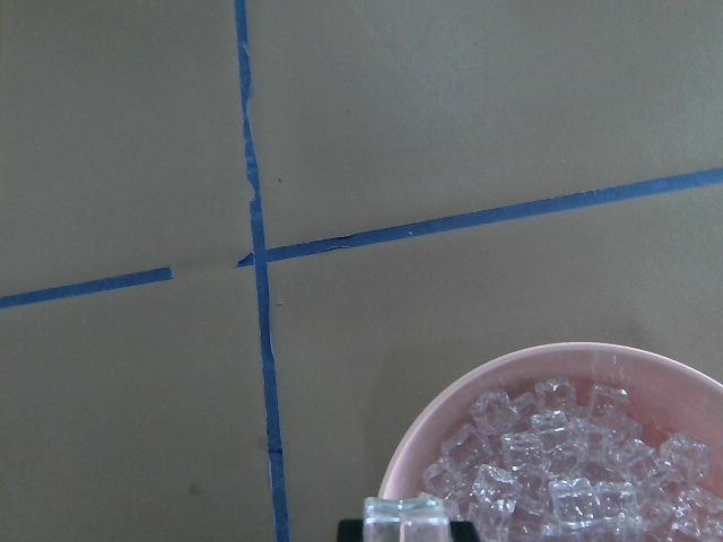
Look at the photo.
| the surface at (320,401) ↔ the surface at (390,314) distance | 7.8 centimetres |
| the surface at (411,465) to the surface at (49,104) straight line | 43.4 centimetres |
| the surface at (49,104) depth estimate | 46.1 centimetres |
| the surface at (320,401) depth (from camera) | 36.5 centimetres |
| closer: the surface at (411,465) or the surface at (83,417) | the surface at (411,465) |
